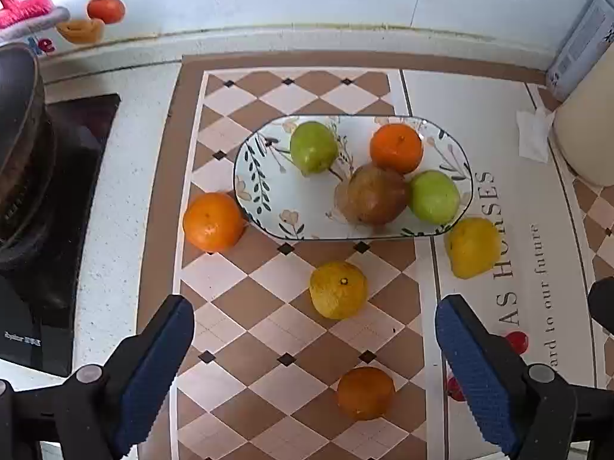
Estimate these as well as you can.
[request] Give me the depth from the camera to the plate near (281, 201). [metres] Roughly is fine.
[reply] 0.41 metres.
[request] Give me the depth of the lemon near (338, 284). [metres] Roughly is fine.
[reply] 0.32 metres.
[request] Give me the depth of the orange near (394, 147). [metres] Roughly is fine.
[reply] 0.39 metres.
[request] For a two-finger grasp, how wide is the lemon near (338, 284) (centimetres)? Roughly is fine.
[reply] 5 centimetres.
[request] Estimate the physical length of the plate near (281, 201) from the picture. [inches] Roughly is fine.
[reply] 11 inches.
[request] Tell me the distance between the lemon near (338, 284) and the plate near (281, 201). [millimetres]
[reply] 128 millimetres.
